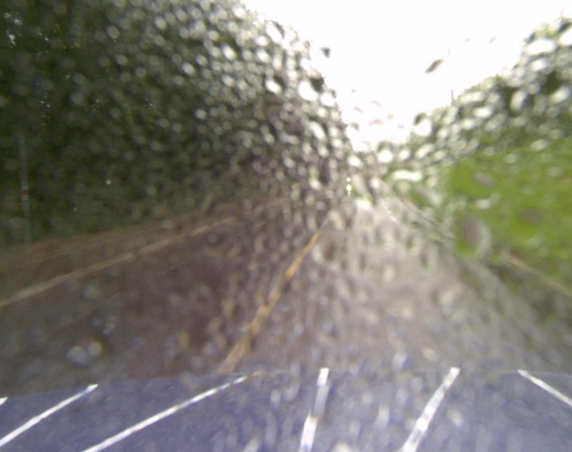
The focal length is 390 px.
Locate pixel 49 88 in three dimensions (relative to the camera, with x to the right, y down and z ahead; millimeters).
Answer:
(-5698, -3404, 9713)

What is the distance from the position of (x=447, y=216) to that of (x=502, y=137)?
7562 millimetres

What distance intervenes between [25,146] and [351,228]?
8050 millimetres

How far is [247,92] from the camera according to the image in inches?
542

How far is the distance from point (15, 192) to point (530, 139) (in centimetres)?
1626

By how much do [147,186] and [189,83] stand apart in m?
4.63

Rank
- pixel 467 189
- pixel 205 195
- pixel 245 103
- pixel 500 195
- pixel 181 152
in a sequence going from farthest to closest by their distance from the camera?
1. pixel 205 195
2. pixel 181 152
3. pixel 245 103
4. pixel 467 189
5. pixel 500 195

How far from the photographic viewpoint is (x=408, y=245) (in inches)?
320

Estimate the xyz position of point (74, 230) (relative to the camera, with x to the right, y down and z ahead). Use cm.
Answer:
(-556, 3, 1108)

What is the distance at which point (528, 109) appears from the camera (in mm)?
13370

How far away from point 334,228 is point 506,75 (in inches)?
423

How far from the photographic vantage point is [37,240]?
1039 cm

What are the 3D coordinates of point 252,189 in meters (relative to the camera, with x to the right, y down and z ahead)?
(-1.92, -2.34, 23.83)

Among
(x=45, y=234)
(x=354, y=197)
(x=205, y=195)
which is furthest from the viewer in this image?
(x=354, y=197)

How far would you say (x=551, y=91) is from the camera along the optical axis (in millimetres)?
11128

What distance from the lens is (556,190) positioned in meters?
7.23

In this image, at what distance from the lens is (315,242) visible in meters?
9.25

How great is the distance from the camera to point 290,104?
20838 mm

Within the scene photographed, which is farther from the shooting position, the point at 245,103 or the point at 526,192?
the point at 245,103

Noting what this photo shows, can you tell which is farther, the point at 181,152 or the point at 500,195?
the point at 181,152

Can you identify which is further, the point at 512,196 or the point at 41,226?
the point at 41,226

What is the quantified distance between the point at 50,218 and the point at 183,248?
4.17 meters

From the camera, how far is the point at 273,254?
822cm
